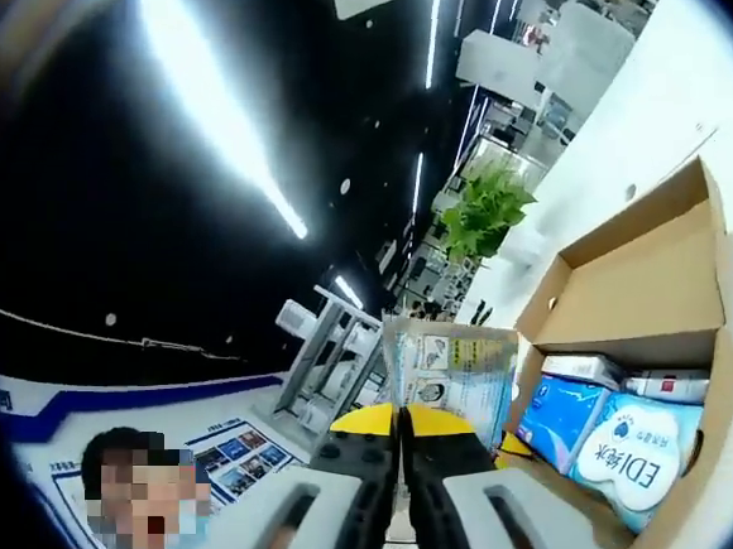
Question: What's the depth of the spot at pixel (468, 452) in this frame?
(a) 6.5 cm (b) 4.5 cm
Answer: a

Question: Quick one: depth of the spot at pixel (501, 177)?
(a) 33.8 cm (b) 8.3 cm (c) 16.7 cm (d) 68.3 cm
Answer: d

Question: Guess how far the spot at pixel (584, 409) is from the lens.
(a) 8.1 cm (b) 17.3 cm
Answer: b

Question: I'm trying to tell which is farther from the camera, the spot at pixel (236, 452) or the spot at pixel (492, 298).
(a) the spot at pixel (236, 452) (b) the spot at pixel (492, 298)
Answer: a

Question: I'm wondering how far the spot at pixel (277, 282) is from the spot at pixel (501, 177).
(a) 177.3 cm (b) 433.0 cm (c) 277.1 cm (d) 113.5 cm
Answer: c

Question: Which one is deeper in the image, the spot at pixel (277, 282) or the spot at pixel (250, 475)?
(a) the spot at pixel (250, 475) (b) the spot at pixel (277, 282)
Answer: b

